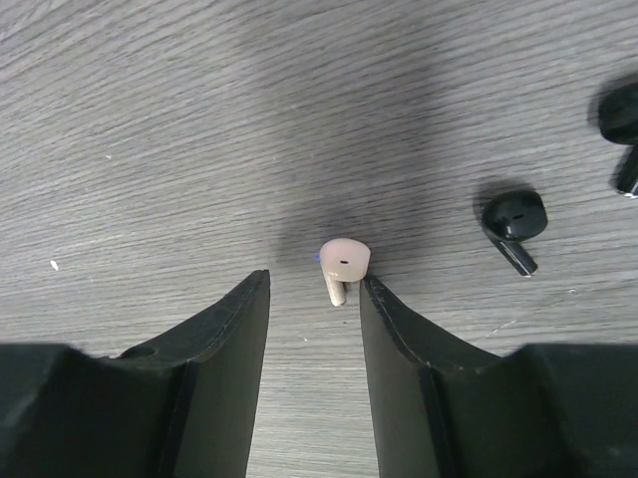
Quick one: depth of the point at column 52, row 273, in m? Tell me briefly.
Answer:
Estimated at 0.200m.
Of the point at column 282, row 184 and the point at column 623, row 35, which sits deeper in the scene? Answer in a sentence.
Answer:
The point at column 282, row 184 sits farther back.
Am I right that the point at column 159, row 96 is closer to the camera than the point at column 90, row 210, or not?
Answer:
Yes
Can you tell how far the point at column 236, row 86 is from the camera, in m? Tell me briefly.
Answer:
Depth: 0.124m.
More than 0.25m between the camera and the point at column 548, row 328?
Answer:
No
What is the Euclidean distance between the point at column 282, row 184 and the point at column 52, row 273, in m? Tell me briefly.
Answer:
Just about 0.145m.
